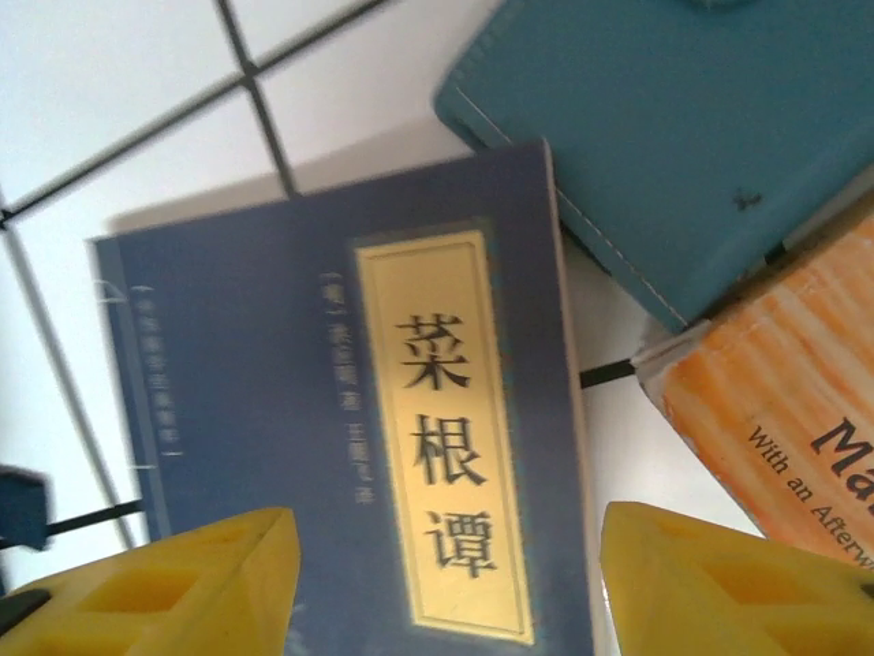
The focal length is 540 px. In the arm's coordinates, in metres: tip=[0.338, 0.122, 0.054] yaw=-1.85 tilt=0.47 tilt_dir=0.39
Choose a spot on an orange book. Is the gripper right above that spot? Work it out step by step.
Orange book: pixel (779, 397)
Where the gripper would land: (485, 477)
Offset right in the picture ≈ 0.054 m
Offset up in the picture ≈ 0.022 m
Picture right, in the arm's axes = (cos(yaw), sin(yaw)) = (cos(-1.85), sin(-1.85)) = (-0.276, -0.961)
Picture up, in the arm's axes = (-sin(yaw), cos(yaw)) = (0.961, -0.276)
Move = offset right × picture right + offset up × picture up = 0.054 × (-0.276, -0.961) + 0.022 × (0.961, -0.276) = (0.006, -0.058) m
Goal = tip + move = (0.338, 0.122) + (0.006, -0.058) = (0.344, 0.064) m
Distance to move = √(0.006² + (-0.058)²) = 0.058 m
Lined up (within 0.02 m)? 0.058 ≥ 0.02, so no
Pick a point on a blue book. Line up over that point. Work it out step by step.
Blue book: pixel (273, 438)
Where the gripper would land: (485, 477)
Offset right in the picture ≈ -0.057 m
Offset up in the picture ≈ 0.003 m
Picture right, in the arm's axes = (cos(yaw), sin(yaw)) = (cos(-1.85), sin(-1.85)) = (-0.276, -0.961)
Picture up, in the arm's axes = (-sin(yaw), cos(yaw)) = (0.961, -0.276)
Move = offset right × picture right + offset up × picture up = -0.057 × (-0.276, -0.961) + 0.003 × (0.961, -0.276) = (0.019, 0.054) m
Goal = tip + move = (0.338, 0.122) + (0.019, 0.054) = (0.357, 0.176) m
Distance to move = √(0.019² + 0.054²) = 0.057 m
Lined up before the move (within 0.02 m)? 0.057 ≥ 0.02, so no
